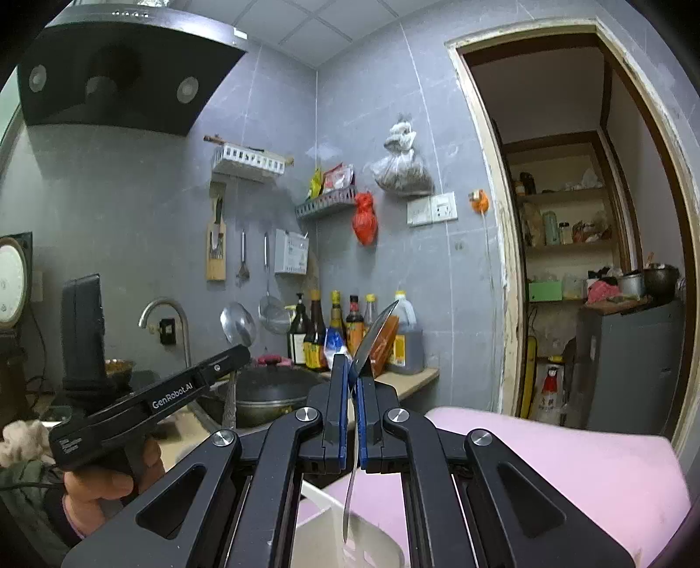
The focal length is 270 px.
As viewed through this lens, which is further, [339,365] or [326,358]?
[326,358]

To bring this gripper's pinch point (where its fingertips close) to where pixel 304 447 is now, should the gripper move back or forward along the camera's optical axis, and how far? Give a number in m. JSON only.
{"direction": "back", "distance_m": 0.058}

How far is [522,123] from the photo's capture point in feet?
4.67

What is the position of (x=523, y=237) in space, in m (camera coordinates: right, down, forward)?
(1.272, -0.390, 1.611)

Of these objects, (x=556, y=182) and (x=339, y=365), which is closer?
(x=339, y=365)

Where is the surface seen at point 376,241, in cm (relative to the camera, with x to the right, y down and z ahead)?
(10.5, -17.8, 94.0)

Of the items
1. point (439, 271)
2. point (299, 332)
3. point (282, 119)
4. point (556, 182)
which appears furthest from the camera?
point (556, 182)

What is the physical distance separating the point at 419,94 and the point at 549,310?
1651mm

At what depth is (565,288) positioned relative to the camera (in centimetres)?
141.8

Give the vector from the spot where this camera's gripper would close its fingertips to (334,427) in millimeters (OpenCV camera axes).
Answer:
(-5, 6, -52)

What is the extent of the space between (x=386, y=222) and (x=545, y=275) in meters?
1.46

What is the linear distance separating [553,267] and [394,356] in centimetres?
158.0

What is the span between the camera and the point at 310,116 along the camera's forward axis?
3.780 feet

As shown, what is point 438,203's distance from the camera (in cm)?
77.4

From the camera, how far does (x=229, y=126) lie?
32.80 inches

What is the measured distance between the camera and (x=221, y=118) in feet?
2.63

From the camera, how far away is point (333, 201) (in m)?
0.93

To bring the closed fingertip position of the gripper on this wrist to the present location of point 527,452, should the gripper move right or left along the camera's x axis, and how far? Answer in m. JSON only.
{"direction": "right", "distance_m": 0.253}

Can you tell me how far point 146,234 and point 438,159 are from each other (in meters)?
0.95

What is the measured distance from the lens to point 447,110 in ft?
2.39

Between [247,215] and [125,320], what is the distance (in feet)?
1.85

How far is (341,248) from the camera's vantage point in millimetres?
1055

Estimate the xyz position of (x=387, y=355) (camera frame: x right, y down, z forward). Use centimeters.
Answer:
(11.9, 18.7, 77.9)

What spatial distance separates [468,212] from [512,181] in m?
1.43

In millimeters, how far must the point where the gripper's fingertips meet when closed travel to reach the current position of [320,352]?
719

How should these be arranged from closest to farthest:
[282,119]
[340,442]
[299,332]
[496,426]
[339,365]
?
1. [340,442]
2. [339,365]
3. [496,426]
4. [299,332]
5. [282,119]

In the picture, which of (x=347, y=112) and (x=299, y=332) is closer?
(x=299, y=332)
